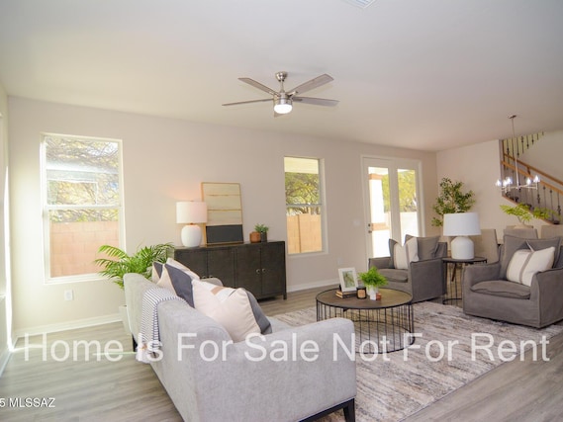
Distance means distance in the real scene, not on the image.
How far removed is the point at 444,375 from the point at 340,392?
1069 mm

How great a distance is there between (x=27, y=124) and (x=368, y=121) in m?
4.42

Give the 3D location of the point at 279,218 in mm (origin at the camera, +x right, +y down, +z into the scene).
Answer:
(-31, 131, 5653)

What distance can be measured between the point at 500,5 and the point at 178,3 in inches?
89.0

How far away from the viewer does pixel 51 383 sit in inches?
104

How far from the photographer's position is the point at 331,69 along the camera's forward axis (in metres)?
3.35

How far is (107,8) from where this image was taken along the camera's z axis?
7.65 ft

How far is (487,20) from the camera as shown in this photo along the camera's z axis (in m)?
2.60

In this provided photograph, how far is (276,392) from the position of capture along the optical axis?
167 cm

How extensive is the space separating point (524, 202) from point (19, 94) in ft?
29.0

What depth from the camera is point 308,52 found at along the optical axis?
3004mm

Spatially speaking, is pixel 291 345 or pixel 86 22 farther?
pixel 86 22

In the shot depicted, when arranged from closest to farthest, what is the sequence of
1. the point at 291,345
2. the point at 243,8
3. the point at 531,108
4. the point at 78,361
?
the point at 291,345 < the point at 243,8 < the point at 78,361 < the point at 531,108

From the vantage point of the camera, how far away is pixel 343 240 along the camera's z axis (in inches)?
250

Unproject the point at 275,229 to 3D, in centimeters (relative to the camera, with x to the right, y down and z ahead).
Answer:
(-10, 31, 560)

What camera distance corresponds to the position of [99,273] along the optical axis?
166 inches

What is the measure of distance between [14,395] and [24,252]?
1885mm

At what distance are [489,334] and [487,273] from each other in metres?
0.83

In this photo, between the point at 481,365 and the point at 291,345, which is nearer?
the point at 291,345

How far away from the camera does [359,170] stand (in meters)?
6.65

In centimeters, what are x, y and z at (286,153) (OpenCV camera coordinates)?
(9, -97, 579)

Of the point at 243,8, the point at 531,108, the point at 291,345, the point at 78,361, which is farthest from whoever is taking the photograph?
the point at 531,108

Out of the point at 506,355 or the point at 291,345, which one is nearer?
the point at 291,345
